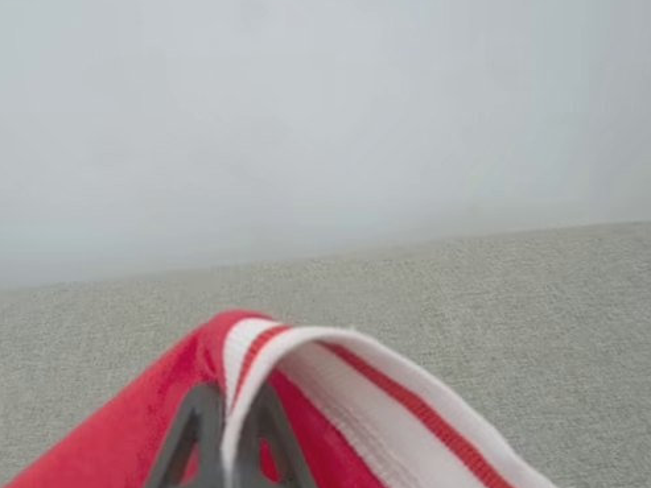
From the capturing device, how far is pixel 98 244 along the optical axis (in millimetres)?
507

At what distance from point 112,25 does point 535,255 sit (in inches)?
11.71

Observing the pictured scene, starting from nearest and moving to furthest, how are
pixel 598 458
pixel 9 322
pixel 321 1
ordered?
pixel 598 458, pixel 9 322, pixel 321 1

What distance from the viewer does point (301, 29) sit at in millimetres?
459

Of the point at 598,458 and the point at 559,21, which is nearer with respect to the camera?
the point at 598,458

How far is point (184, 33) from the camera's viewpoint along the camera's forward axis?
1.469ft

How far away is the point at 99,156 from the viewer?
1.560 feet

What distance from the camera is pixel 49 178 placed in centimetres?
47.6

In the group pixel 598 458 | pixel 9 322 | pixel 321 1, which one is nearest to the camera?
pixel 598 458

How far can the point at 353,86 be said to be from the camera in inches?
19.00

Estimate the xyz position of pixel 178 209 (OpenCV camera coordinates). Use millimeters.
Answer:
(-113, -27, 505)

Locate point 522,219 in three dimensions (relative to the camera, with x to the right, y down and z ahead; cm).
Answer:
(15.7, -1.7, 55.7)

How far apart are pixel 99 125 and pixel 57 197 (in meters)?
0.065

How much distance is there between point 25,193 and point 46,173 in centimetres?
2.4

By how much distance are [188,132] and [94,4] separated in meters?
0.098

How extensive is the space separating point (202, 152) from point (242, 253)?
0.088 m

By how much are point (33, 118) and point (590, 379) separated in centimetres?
38.8

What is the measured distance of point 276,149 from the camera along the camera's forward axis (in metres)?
0.495

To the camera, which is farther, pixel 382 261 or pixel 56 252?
pixel 56 252

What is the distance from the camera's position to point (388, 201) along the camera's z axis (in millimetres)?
530

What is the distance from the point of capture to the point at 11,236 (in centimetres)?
49.2

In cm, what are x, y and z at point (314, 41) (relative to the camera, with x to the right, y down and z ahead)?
(-0.9, -13.1, 46.5)

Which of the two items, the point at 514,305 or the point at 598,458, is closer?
the point at 598,458
